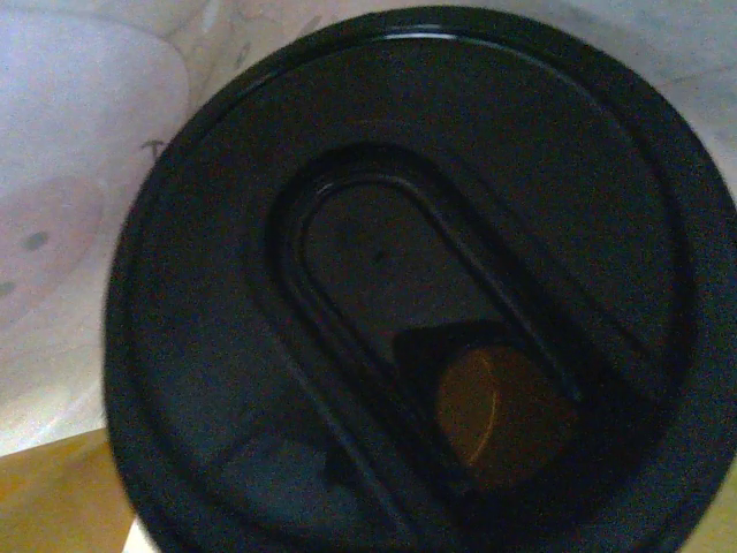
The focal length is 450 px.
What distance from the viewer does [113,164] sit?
0.668ft

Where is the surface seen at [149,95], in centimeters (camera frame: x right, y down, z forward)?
(-9.3, -8.0, 19.6)

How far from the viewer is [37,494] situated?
6.6 cm

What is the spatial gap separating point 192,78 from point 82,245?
9.5cm

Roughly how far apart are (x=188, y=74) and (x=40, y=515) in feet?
0.588

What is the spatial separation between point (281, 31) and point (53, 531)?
186mm

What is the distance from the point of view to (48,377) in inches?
9.12

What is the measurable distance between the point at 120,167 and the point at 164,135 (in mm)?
26

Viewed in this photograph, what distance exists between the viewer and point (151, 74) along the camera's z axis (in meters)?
0.194

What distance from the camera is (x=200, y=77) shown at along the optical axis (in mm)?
194

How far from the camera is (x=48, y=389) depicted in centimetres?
23.3

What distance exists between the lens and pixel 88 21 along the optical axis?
0.616 feet

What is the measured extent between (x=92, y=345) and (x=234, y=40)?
0.161 metres

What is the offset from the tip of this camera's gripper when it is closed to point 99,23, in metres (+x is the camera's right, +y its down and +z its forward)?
(-0.112, -0.142, 0.095)

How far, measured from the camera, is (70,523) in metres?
0.072

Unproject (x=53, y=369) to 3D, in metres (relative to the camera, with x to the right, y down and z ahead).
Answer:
(-0.159, 0.047, 0.230)

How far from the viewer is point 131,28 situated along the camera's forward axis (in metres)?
0.189

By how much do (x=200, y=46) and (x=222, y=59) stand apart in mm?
10

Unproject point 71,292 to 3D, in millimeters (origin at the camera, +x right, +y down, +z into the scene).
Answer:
(-142, 7, 220)

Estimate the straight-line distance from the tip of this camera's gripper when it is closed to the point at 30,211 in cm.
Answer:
20.7

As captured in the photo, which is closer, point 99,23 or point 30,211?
point 99,23
